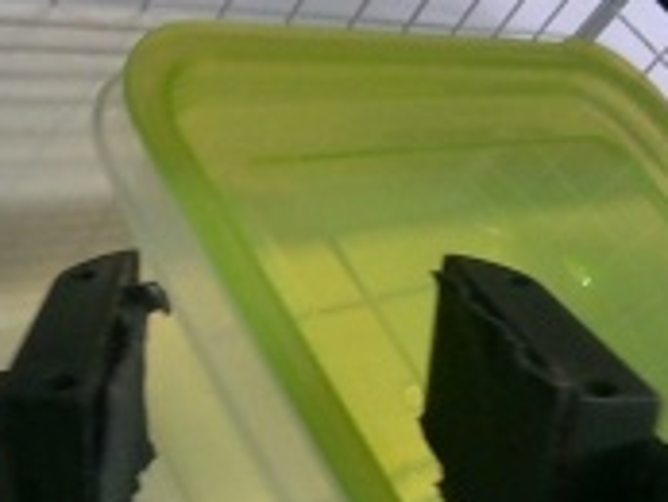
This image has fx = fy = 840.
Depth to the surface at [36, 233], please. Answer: About 15.4 cm
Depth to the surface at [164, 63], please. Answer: About 11.4 cm
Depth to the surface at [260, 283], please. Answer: About 9.1 cm
